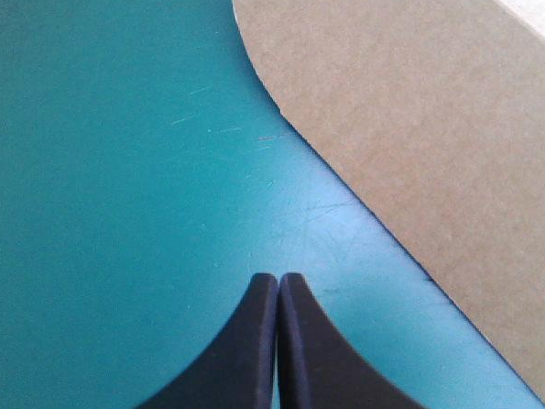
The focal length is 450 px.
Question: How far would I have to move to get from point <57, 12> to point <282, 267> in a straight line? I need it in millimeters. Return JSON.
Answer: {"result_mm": 218}

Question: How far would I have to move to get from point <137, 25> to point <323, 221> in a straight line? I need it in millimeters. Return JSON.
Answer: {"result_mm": 166}

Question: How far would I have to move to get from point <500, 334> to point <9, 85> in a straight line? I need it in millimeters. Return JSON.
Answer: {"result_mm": 309}

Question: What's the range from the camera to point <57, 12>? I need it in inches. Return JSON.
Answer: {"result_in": 11.3}

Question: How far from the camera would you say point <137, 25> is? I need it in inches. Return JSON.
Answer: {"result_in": 10.8}

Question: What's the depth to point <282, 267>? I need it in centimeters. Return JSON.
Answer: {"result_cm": 23.1}

